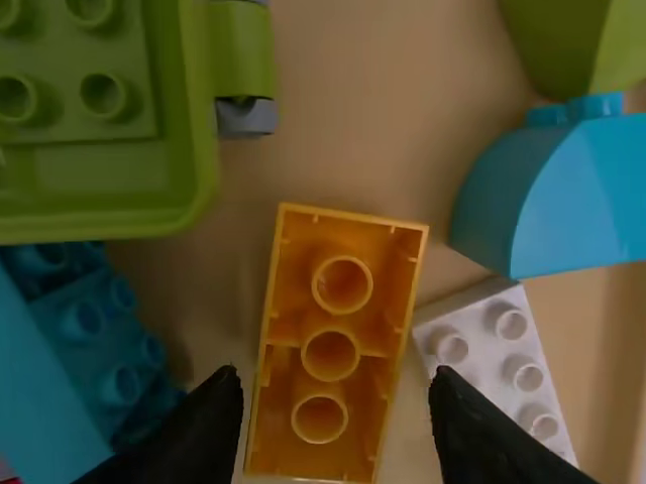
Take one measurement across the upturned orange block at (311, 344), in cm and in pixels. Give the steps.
Real size ≈ 2.9 cm
Opposite edges: (261, 337), (400, 357)
Apparent size = √((400 - 261)² + (357 - 337)²) = 140 px
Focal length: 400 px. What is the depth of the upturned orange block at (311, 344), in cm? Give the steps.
Depth = focal length × real size / apparent size = 400 × 2.9 / 140 = 8.3 cm
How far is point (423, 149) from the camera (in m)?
0.101
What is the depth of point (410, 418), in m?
0.117
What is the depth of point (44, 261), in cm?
7.5
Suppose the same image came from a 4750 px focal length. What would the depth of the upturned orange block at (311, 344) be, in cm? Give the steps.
Depth = focal length × real size / apparent size = 4750 × 2.9 / 140 = 98.4 cm
